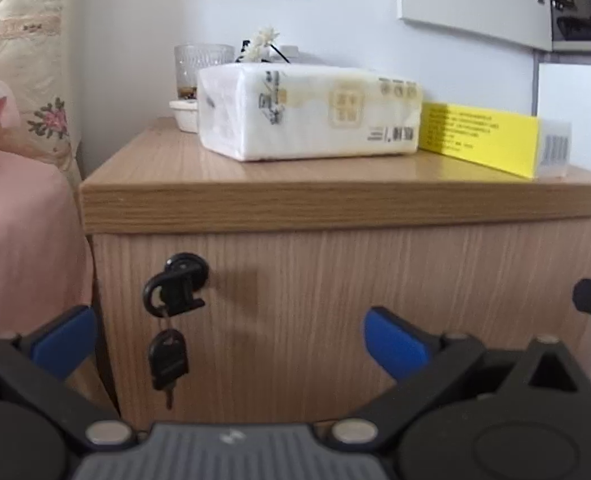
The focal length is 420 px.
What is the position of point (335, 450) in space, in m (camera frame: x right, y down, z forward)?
(0.007, 0.033, 0.060)

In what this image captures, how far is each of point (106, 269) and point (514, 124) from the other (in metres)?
0.257

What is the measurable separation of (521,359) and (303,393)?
0.188 metres

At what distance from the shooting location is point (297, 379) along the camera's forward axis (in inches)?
9.64

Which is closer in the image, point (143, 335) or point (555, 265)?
point (143, 335)

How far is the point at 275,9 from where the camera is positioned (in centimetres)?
55.1

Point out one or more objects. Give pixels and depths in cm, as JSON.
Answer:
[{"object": "key", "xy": [169, 364], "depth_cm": 19.5}, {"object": "tissue pack", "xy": [307, 113], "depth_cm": 22.7}, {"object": "black lock", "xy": [182, 282], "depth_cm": 18.9}, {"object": "yellow box", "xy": [479, 138], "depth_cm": 26.7}]

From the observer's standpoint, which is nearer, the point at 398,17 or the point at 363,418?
the point at 363,418

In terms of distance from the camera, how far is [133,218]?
18.0 centimetres

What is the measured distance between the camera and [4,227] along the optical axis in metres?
0.260

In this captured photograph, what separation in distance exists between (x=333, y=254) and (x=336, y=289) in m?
0.021

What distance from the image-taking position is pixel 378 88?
0.805 ft

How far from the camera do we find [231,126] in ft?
0.741

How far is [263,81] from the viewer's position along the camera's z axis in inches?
8.20

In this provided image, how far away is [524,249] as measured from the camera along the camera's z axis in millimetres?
253

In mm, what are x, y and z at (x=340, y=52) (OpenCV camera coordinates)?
(76, -284, 595)

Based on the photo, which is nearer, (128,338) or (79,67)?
(128,338)

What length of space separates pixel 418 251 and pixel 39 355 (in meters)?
0.196
